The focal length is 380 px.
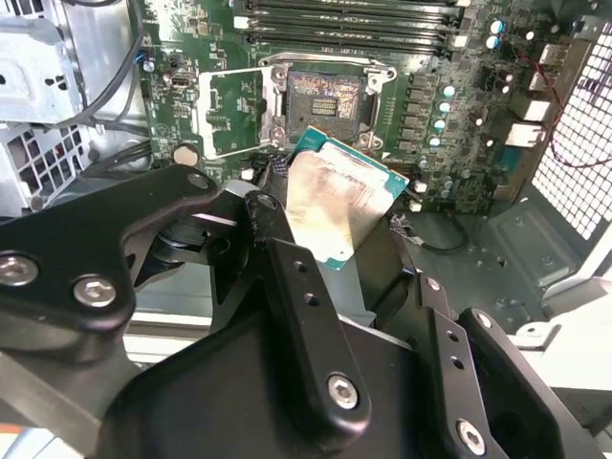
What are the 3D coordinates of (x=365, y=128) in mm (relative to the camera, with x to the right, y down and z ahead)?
(49, -80, 305)

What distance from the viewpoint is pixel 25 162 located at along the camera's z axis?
0.261 meters

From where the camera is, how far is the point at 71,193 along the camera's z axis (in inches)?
13.37

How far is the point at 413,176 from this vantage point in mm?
322

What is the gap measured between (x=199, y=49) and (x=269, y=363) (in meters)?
0.269

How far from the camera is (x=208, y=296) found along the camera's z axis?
24.3cm

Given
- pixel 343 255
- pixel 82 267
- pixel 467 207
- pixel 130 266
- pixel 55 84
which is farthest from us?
pixel 467 207

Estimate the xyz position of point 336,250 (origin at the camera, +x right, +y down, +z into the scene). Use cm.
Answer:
(1.3, 0.9, 15.9)

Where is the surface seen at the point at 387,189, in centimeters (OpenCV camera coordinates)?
(3.2, -1.4, 14.4)

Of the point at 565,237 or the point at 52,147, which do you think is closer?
the point at 565,237

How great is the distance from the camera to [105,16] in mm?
276

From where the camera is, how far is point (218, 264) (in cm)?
10.8

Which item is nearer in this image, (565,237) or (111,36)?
(565,237)

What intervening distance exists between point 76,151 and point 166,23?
135 millimetres

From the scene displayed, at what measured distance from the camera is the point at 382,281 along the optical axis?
13.1 centimetres

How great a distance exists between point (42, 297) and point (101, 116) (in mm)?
316

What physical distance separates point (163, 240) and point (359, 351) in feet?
0.186

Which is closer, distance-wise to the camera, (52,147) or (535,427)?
(535,427)

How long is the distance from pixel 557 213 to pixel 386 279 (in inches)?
7.84

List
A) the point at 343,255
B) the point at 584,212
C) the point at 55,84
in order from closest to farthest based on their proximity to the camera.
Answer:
1. the point at 343,255
2. the point at 55,84
3. the point at 584,212

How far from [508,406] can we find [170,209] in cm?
9.4

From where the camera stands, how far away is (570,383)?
0.256 metres

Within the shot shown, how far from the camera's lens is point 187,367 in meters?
0.061
